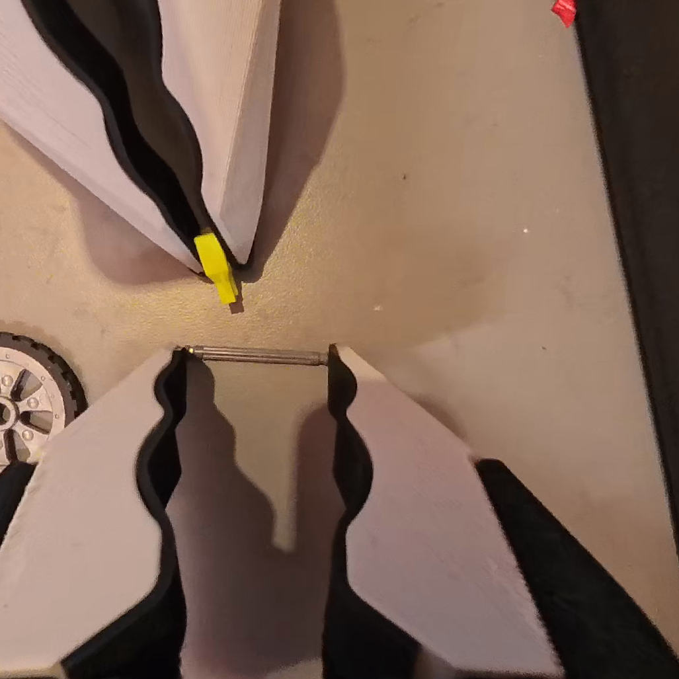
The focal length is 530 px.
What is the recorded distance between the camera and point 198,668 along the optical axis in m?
0.150

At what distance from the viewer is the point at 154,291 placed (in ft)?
0.493

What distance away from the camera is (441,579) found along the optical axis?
7.1cm

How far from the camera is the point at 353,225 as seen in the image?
0.158m

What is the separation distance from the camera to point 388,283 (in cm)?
15.9

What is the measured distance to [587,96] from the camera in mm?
166

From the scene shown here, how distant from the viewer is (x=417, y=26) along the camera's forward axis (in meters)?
0.160

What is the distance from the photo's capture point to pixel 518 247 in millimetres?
163

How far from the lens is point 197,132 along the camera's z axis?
4.33 inches
